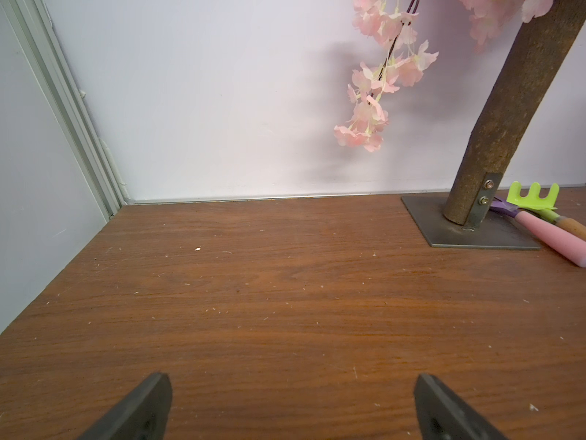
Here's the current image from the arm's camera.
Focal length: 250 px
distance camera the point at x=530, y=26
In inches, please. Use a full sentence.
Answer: From the viewpoint of this photo, the point at x=530, y=26 is 10.2 in away.
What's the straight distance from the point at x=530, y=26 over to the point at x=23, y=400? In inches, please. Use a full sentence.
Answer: In the real scene, the point at x=530, y=26 and the point at x=23, y=400 are separated by 22.2 in, point to point.
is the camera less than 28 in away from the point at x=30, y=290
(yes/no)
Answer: yes
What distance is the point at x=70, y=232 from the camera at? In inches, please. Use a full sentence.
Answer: In camera coordinates, the point at x=70, y=232 has a depth of 14.2 in.
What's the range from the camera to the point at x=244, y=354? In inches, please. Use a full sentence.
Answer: The range from the camera to the point at x=244, y=354 is 8.5 in.
